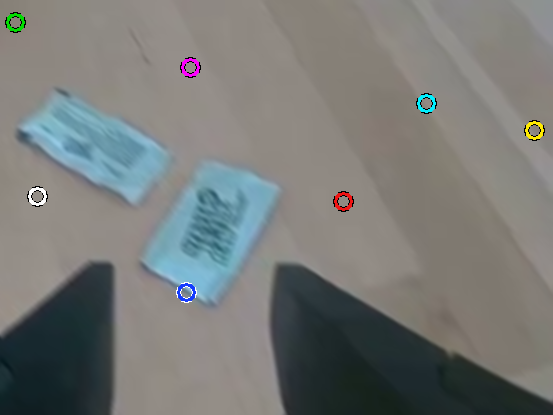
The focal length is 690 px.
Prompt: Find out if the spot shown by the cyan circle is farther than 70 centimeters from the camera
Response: no

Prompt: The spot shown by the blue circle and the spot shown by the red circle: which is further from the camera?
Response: I think the spot shown by the red circle.

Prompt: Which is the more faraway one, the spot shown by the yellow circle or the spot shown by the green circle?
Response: The spot shown by the yellow circle lies farther out.

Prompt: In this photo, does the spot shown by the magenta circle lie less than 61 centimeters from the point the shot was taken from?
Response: yes

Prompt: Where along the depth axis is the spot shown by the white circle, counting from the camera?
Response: 25.3 centimeters.

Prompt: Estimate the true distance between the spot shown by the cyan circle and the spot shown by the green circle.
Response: Roughly 19.7 centimeters in a straight line.

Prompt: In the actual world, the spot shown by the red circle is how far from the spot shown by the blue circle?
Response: About 8.4 centimeters, straight-line.

